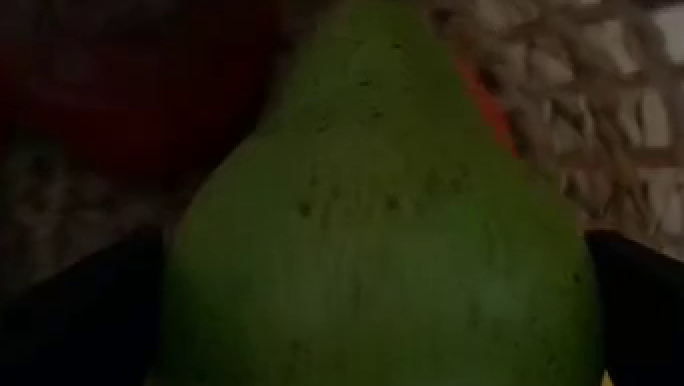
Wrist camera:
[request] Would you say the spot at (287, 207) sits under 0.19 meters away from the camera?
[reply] yes
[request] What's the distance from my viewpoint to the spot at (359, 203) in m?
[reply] 0.087 meters
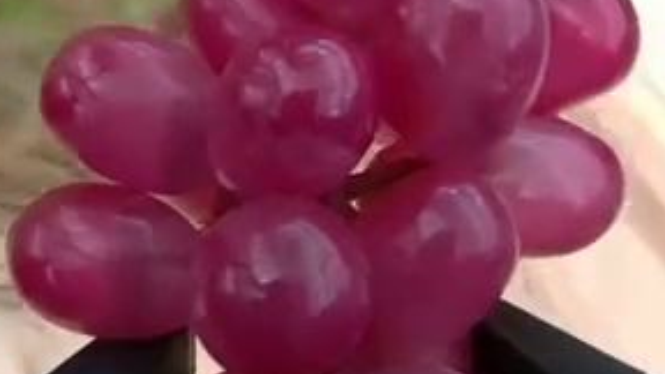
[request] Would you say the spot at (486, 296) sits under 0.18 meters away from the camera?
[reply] yes
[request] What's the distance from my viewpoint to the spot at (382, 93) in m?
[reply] 0.083 meters
